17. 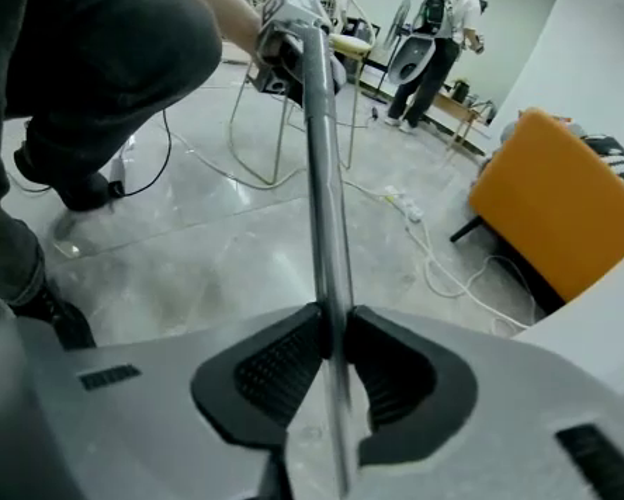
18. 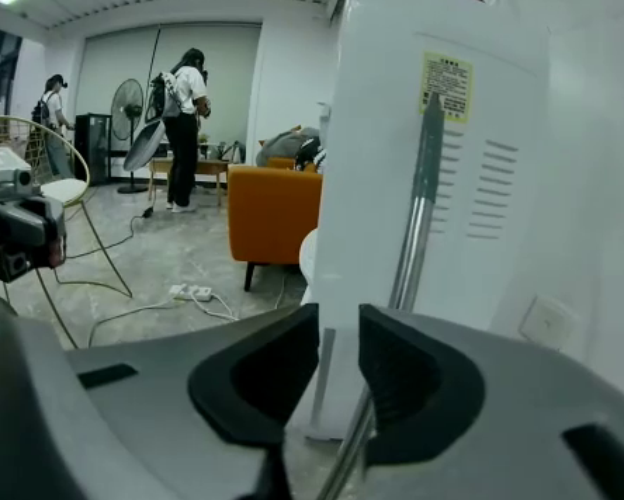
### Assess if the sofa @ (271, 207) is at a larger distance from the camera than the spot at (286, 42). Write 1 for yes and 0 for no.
0

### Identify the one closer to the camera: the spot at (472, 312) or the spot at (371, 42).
The spot at (371, 42)

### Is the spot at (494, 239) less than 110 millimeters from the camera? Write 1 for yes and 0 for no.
0

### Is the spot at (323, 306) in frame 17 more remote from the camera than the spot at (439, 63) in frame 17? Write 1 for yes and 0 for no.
0

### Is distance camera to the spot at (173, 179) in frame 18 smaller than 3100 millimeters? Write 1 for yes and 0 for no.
1

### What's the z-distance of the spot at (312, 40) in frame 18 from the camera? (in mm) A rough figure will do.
2056 millimeters

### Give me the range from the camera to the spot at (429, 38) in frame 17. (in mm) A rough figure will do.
886 millimeters

